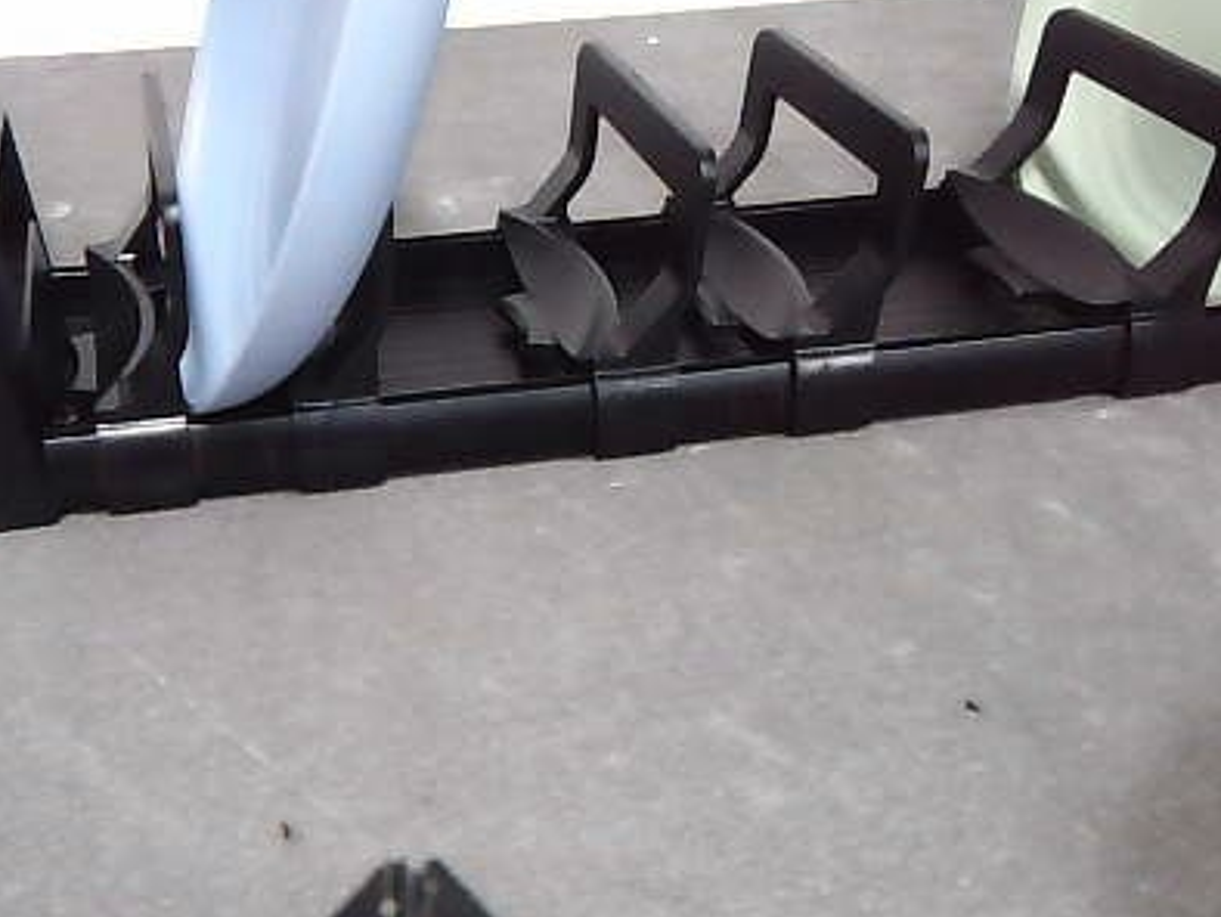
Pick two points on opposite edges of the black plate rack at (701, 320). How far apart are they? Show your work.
Actual size ~ 11.2 cm
Edge pixels: (631, 70), (674, 445)
Apparent size = sqrt((674 - 631)**2 + (445 - 70)**2) = 377 px
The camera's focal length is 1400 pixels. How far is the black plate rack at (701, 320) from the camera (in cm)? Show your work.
Distance = focal length * actual size / apparent size = 1400 * 11.2 / 377 = 41.6 cm
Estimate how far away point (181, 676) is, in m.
0.31
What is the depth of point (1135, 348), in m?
0.39
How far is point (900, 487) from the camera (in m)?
0.37
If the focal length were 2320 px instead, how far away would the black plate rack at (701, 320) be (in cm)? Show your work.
Distance = focal length * actual size / apparent size = 2320 * 11.2 / 377 = 68.9 cm
